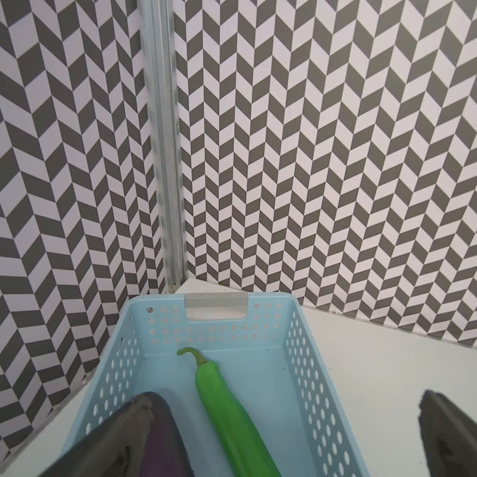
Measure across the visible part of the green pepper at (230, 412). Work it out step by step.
Actual span ≈ 3.6 cm
Edge pixels: (211, 422), (242, 406)
Span in the image = √((242 − 211)² + (422 − 406)²) = 35 px
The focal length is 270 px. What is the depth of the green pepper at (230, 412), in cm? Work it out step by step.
Distance = focal length × actual span / span in the image = 270 × 3.6 / 35 = 27.8 cm
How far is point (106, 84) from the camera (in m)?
0.330
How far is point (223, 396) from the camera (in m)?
0.295
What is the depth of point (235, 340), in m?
0.378
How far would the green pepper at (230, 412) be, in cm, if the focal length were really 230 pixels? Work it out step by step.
Distance = focal length × actual span / span in the image = 230 × 3.6 / 35 = 23.7 cm
